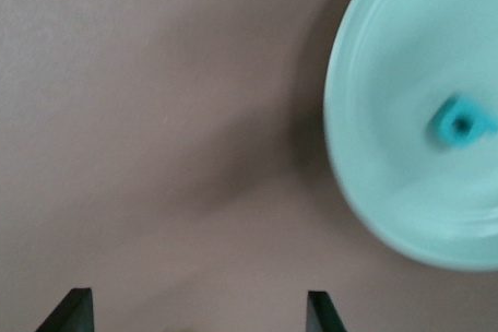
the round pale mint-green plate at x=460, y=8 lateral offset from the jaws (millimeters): 126 right
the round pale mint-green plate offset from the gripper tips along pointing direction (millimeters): 59
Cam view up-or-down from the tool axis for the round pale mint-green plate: up
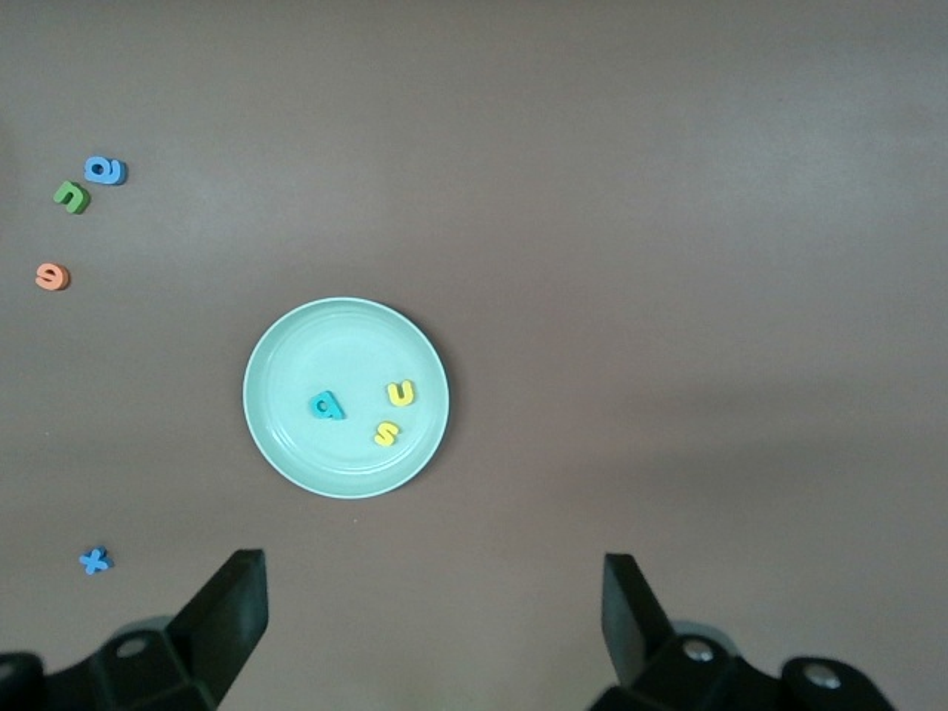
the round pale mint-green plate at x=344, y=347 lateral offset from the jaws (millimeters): 116 left
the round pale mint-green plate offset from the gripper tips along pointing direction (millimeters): 405
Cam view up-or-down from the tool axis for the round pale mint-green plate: up
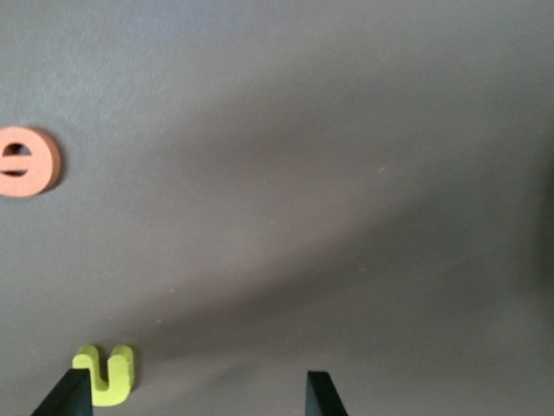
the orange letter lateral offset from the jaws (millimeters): 69 left
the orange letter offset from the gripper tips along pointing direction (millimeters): 16
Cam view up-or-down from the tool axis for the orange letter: up
